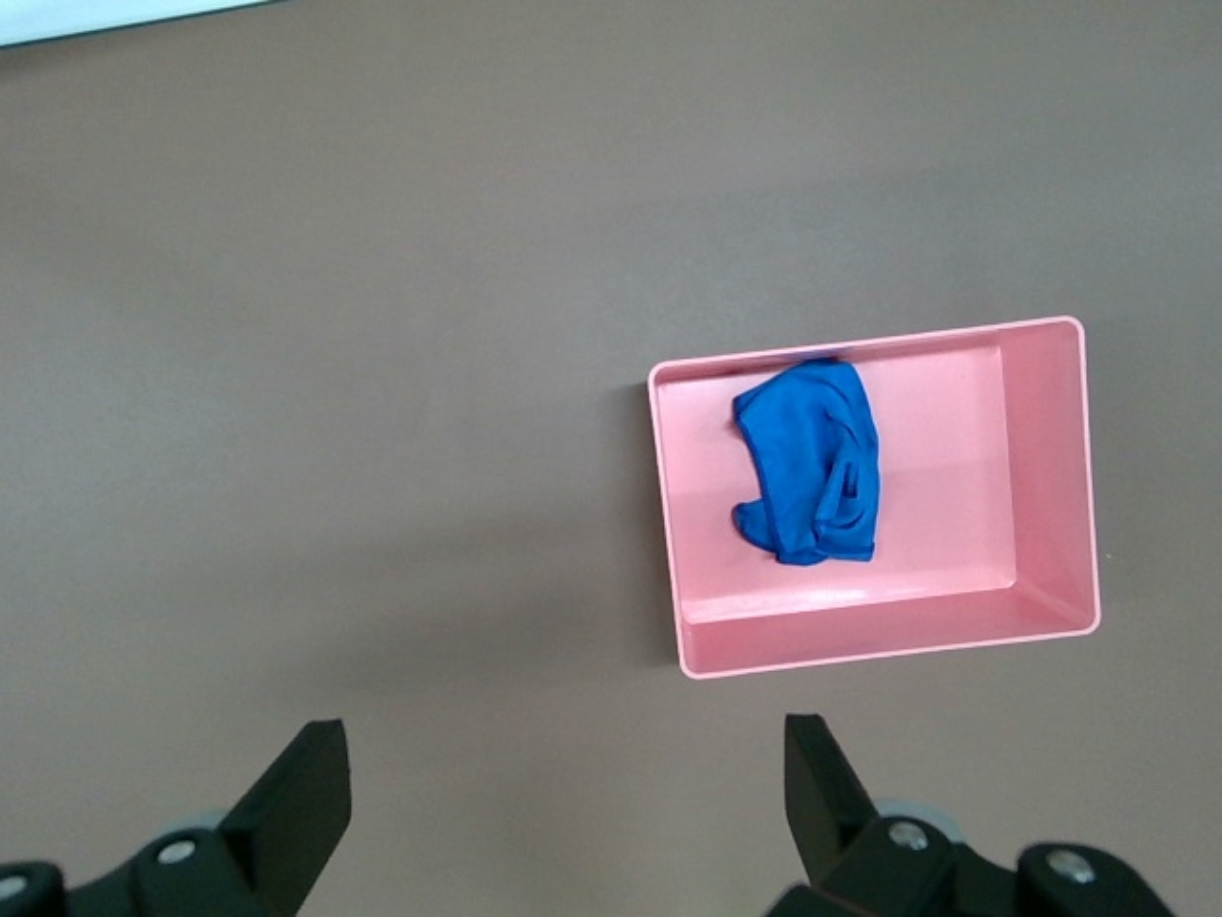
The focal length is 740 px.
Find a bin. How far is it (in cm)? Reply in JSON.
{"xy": [860, 640], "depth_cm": 59.4}
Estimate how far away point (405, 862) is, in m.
0.684
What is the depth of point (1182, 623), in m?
0.655
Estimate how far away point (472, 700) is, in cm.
66.9
